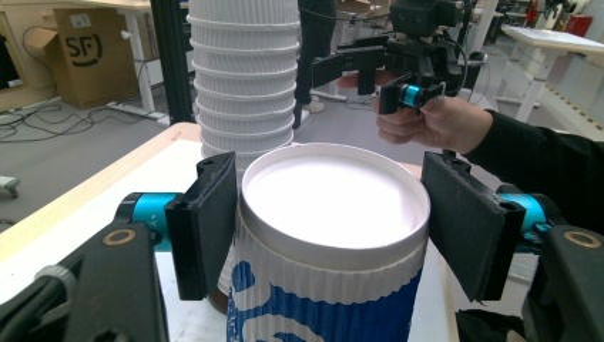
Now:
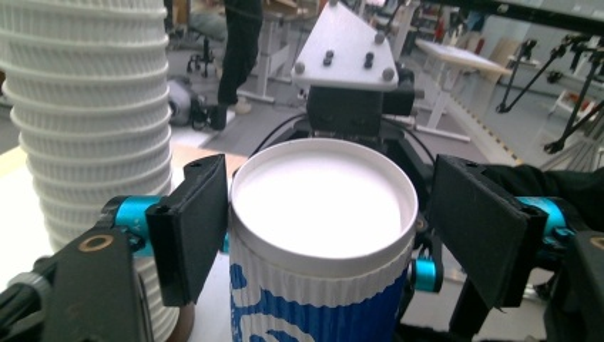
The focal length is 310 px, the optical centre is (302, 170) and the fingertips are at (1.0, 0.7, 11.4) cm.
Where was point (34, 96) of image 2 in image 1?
[214, 87]
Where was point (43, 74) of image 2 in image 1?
[221, 72]
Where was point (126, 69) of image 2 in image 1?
[275, 67]
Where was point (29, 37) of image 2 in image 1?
[217, 48]
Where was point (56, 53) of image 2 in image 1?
[230, 57]
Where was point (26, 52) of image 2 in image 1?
[213, 57]
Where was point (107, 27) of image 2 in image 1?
[268, 37]
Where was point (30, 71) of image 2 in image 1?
[213, 70]
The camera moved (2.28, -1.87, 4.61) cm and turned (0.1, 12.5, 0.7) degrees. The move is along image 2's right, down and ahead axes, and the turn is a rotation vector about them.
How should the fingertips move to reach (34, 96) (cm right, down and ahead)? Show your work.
Match in image 1: (214, 87)
Lens distortion: small
With the camera's turn undone = (214, 87) rotated by (-0.1, -12.5, -0.7) degrees = (134, 81)
Shift in x = 134 - 34 = 100 px
Pixels from centre = 134 - 302 = -168 px
Depth = (focal length * move right - pixels from centre * move ahead) / shift = (310 * 2.28 - (-168) * 4.61) / 100 = (706.8 - (-774.48)) / 100 = 1481.28 / 100 = 14.8 cm
Right of the camera = (x - centre x) * depth / focal length = (34 - 302) * 14.8 / 310 = -12.8 cm
Down from the camera = (y - centre y) * depth / focal length = (96 - 170) * 14.8 / 310 = -3.5 cm
Offset = (right, down, depth) - fingertips = (-12.8, -3.5, 14.8) - (1.0, 0.7, 11.4) = (-13.8, -4.2, 3.4) cm
If I closed now, would that point be between the fingertips? no
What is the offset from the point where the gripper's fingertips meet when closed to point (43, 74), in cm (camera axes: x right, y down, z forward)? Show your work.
Match in image 1: (221, 72)
Lens distortion: small
With the camera's turn undone = (221, 72) rotated by (-0.1, -12.5, -0.7) degrees = (142, 66)
Shift in x = 142 - 43 = 99 px
Pixels from centre = 142 - 302 = -160 px
Depth = (focal length * move right - pixels from centre * move ahead) / shift = (310 * 2.28 - (-160) * 4.61) / 99 = (706.8 - (-737.6)) / 99 = 1444.4 / 99 = 14.6 cm
Right of the camera = (x - centre x) * depth / focal length = (43 - 302) * 14.6 / 310 = -12.2 cm
Down from the camera = (y - centre y) * depth / focal length = (74 - 170) * 14.6 / 310 = -4.5 cm
Offset = (right, down, depth) - fingertips = (-12.2, -4.5, 14.6) - (1.0, 0.7, 11.4) = (-13.2, -5.2, 3.2) cm
If I closed now, would that point be between the fingertips? no
